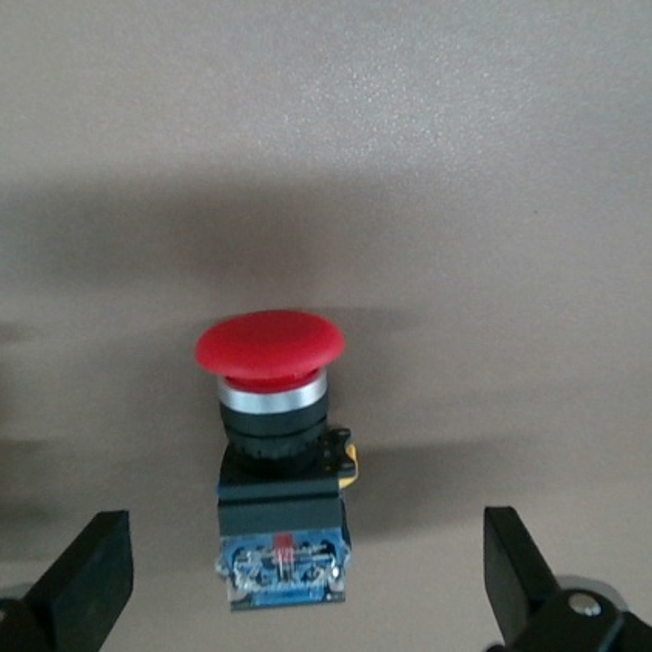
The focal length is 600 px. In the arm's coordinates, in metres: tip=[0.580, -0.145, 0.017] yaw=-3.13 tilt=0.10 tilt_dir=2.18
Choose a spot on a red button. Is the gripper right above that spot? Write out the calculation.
Red button: at (271, 448)
Going straight down, the gripper lands at: (307, 519)
Error right in the picture ≈ -0.009 m
Error up in the picture ≈ 0.022 m
Picture right, in the arm's axes = (cos(yaw), sin(yaw)) = (cos(-3.13), sin(-3.13)) = (-1.000, -0.012)
Picture up, in the arm's axes = (-sin(yaw), cos(yaw)) = (0.012, -1.000)
Move = error right × picture right + error up × picture up = -0.009 × (-1.000, -0.012) + 0.022 × (0.012, -1.000) = (0.009, -0.022) m
Target = tip + move = (0.580, -0.145) + (0.009, -0.022) = (0.589, -0.167) m
Distance to move = √(0.009² + (-0.022)²) = 0.024 m
Lined up (within 0.02 m)? 0.024 ≥ 0.02, so no
